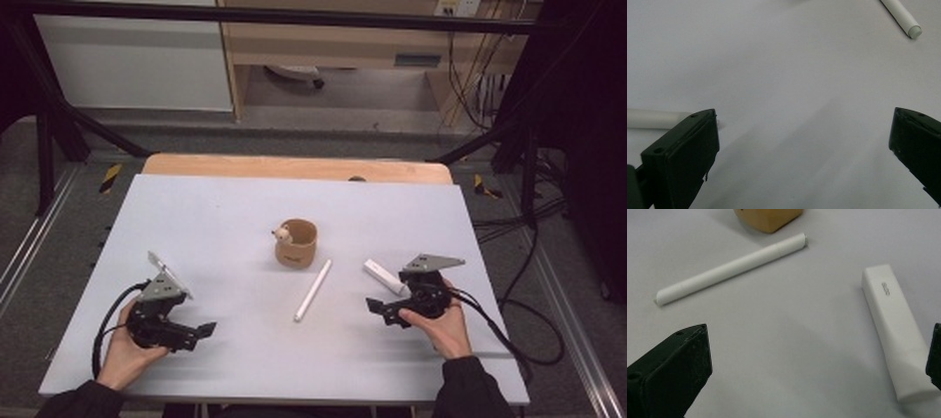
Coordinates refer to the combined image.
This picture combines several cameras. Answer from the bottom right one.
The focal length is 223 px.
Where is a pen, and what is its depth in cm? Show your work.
Position in the image: (729, 270)
Edge pixels: (654, 300), (807, 239)
Size in the image = √((807 − 654)² + (300 − 239)²) = 165 px
Actual size ≈ 14.6 cm
Depth = focal length × actual size / size in the image = 223 × 14.6 / 165 = 19.7 cm
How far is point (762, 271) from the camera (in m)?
0.201
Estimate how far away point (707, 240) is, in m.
0.239
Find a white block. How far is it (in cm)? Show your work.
Position in the image: (897, 326)
Edge pixels: (879, 338), (918, 327)
Size in the image = √((918 − 879)² + (338 − 327)²) = 41 px
Actual size ≈ 2.3 cm
Depth = focal length × actual size / size in the image = 223 × 2.3 / 41 = 12.5 cm
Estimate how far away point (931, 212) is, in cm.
20.5
